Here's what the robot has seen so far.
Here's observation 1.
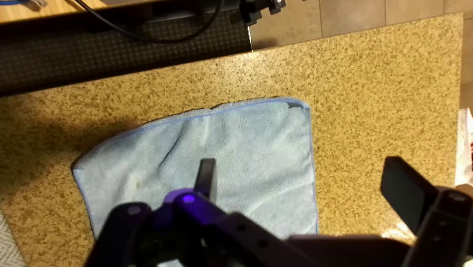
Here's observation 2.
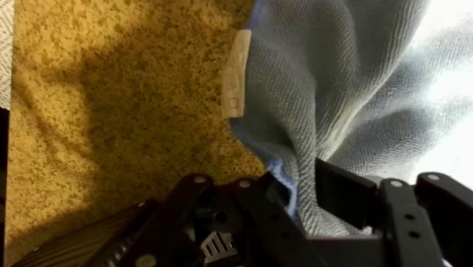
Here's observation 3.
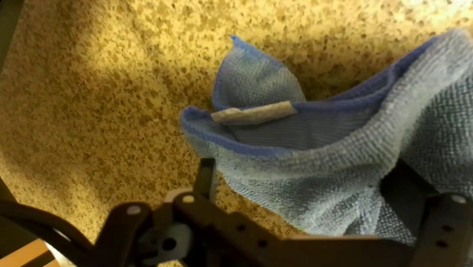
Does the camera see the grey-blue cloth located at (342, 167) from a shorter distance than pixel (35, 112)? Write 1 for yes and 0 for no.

1

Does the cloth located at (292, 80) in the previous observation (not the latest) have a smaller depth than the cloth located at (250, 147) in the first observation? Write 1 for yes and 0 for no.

1

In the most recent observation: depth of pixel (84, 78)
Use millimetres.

295 millimeters

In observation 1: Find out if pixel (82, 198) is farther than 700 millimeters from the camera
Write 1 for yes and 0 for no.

0

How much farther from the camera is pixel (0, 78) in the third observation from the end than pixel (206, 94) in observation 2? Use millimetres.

629 millimeters

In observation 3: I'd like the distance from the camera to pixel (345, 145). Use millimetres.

131 millimeters

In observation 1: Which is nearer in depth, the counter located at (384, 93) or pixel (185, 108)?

pixel (185, 108)

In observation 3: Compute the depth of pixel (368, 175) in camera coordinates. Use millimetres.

138 millimeters

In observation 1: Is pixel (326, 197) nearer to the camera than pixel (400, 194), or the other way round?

pixel (400, 194)

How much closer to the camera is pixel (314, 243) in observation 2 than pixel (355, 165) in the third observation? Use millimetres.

48 millimeters

